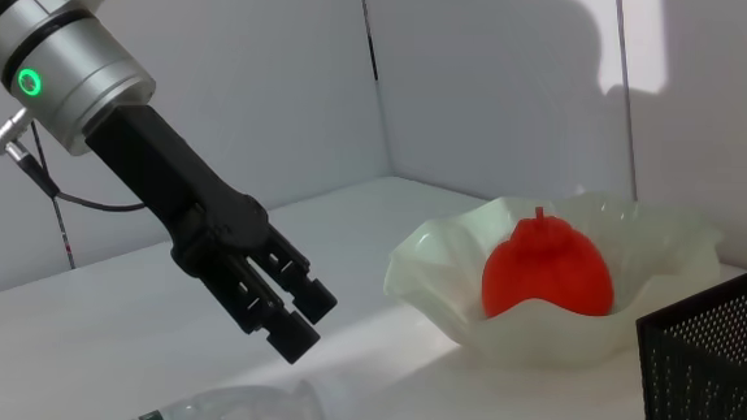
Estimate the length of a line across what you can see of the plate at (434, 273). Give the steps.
Actual size ≈ 20.8 cm
Edges: (386, 291), (720, 272)
Size in pixels = √((720 − 386)² + (291 − 272)²) = 335 px
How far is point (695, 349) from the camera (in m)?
0.274
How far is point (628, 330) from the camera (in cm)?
46.3
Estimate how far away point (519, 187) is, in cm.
78.0
